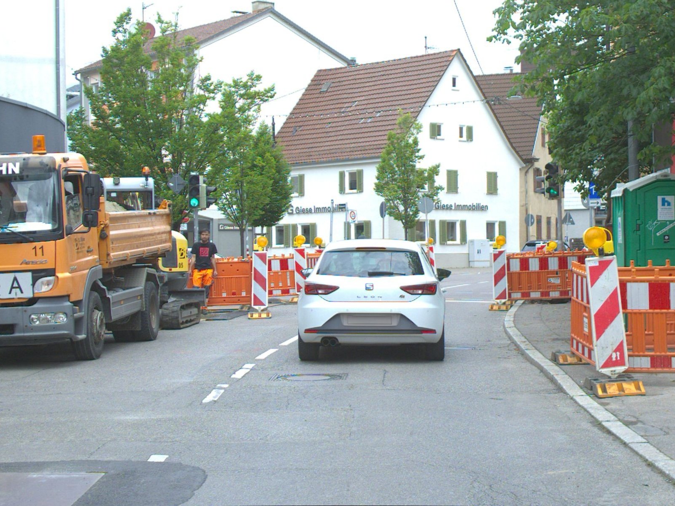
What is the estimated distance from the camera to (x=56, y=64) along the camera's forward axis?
4135 cm

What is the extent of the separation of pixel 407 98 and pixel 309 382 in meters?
58.3

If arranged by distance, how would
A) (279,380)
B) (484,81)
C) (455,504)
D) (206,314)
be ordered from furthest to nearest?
(484,81) → (206,314) → (279,380) → (455,504)

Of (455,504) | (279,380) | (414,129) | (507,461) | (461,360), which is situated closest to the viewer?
(455,504)

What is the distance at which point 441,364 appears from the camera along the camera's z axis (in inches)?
657

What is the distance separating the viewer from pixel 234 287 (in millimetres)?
29609

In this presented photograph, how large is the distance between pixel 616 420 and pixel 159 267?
11.7 metres

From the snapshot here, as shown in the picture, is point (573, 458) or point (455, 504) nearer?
point (455, 504)

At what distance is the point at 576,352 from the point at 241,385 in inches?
199

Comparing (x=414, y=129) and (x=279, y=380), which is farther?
(x=414, y=129)

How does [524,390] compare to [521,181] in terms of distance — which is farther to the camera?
[521,181]

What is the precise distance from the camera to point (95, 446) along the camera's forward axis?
1060 cm

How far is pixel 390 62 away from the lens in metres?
76.0

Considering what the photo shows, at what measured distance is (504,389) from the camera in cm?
1424

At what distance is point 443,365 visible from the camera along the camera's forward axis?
1660 centimetres

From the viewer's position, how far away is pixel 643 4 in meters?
17.0

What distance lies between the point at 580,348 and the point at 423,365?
2614mm

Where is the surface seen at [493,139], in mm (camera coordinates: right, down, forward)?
(7921, -5695, 73150)

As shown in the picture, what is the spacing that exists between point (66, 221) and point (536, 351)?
20.0 ft

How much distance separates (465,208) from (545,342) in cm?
5291

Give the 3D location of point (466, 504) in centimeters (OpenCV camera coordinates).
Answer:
(74, 143, 831)

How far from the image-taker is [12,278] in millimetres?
16789

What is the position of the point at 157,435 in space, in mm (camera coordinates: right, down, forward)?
(-1355, 1371, 10916)
